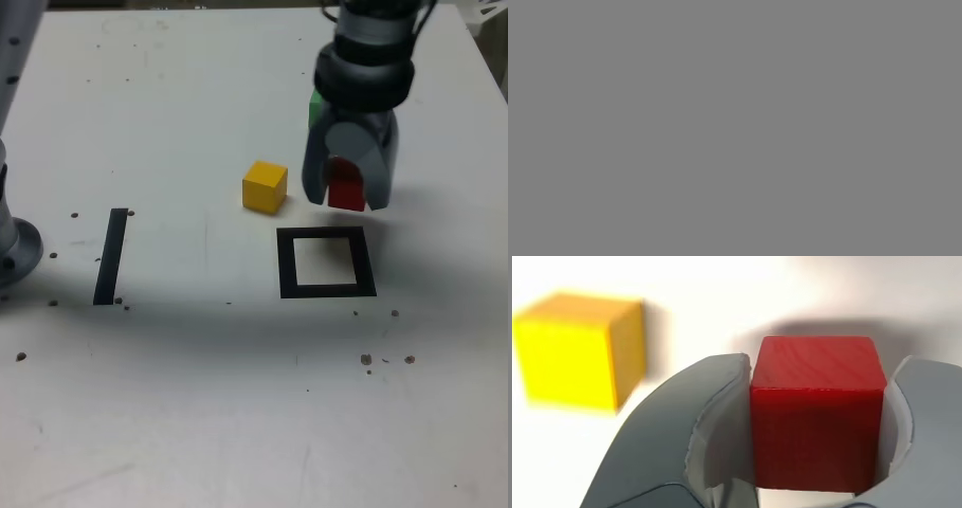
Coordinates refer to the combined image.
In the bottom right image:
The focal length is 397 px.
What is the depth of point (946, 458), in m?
0.07
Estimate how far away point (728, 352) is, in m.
0.19
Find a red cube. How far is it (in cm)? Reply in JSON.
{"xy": [816, 410], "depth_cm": 11.2}
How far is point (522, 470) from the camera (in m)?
0.25
